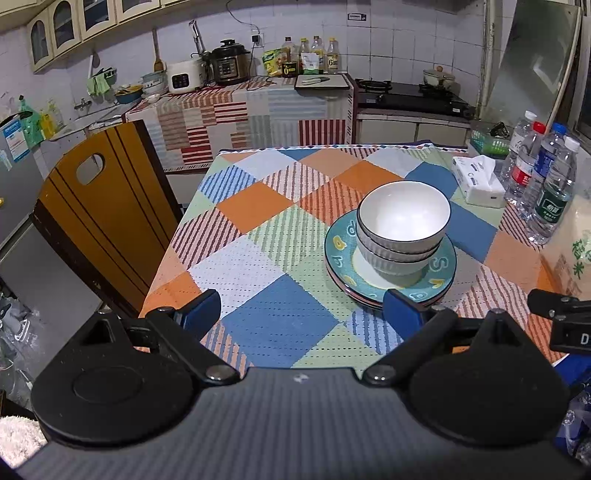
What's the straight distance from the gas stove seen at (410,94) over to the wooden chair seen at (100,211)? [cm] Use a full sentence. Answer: The distance separating the gas stove seen at (410,94) and the wooden chair seen at (100,211) is roughly 159.2 cm.
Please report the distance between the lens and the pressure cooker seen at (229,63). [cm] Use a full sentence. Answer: The range from the camera to the pressure cooker seen at (229,63) is 136.4 cm.
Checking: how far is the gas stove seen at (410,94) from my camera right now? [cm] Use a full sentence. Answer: In camera coordinates, the gas stove seen at (410,94) has a depth of 137.7 cm.
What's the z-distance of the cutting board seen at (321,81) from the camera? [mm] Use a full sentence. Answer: Relative to the camera, the cutting board seen at (321,81) sits at a depth of 1325 mm.
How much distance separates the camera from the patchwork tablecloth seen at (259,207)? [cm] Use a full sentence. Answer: In camera coordinates, the patchwork tablecloth seen at (259,207) has a depth of 58.7 cm.
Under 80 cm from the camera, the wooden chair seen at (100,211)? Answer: yes
